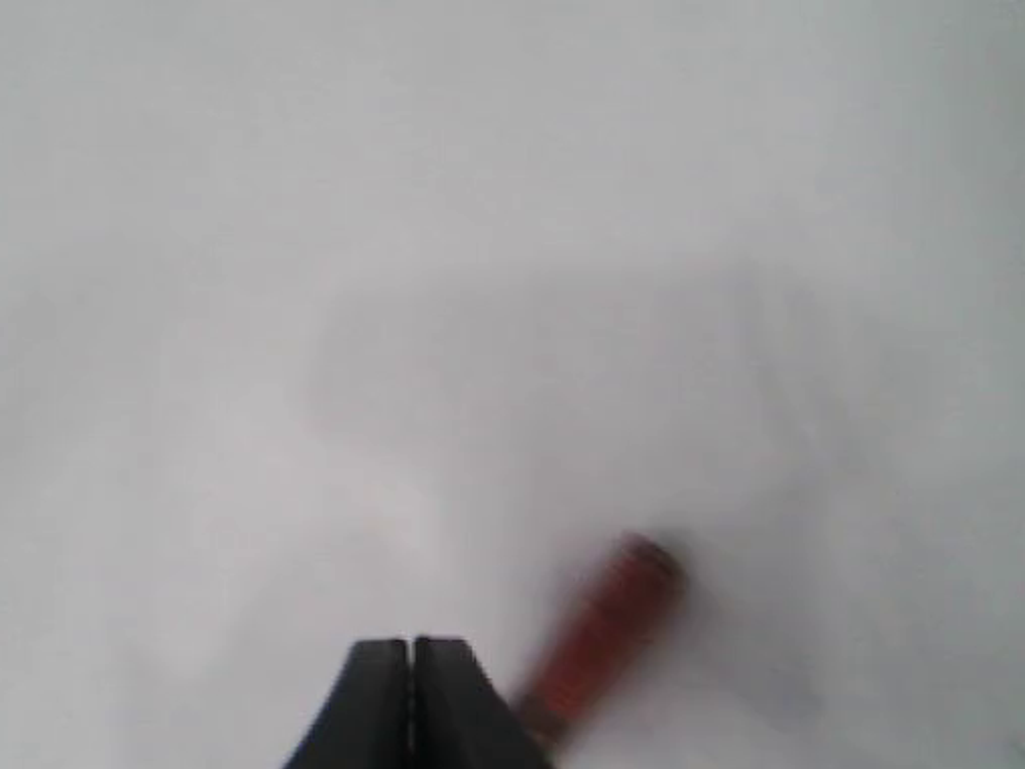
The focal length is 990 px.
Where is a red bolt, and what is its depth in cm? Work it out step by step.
Pixel: (606, 622)
Edges: (567, 616), (630, 670)
Apparent span = √((630 − 567)² + (670 − 616)²) = 83 px
Real span ≈ 1.1 cm
Depth = focal length × real span ÷ apparent span = 990 × 1.1 ÷ 83 = 13.1 cm
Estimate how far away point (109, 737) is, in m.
0.204
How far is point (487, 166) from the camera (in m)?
0.157
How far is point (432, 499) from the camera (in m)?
0.159
